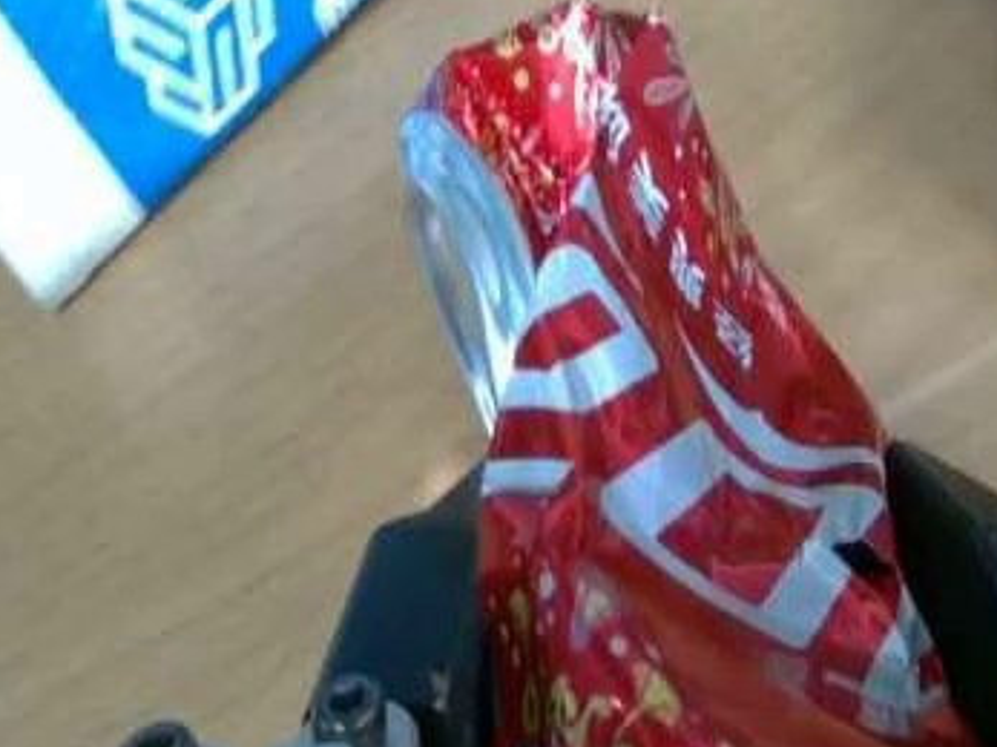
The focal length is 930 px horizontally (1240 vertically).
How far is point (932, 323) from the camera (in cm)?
15.0
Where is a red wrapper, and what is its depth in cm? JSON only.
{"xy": [731, 734], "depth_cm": 9.1}
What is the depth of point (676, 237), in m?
0.12
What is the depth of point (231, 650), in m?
0.15
